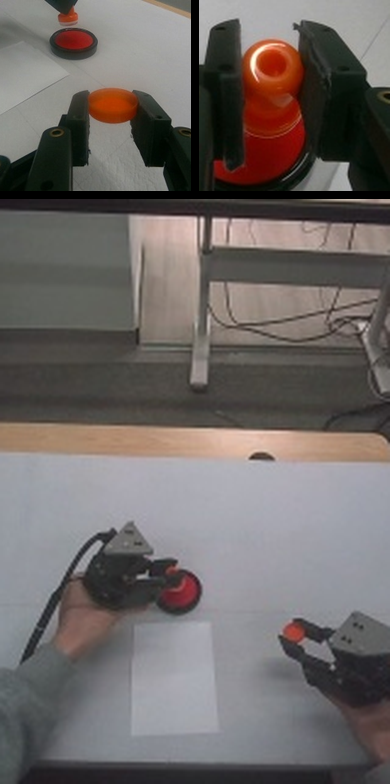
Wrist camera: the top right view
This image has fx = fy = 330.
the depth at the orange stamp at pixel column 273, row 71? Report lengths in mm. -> Close to 103mm.
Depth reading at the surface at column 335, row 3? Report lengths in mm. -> Looks like 214mm.
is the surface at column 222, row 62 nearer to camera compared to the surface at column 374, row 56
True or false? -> true
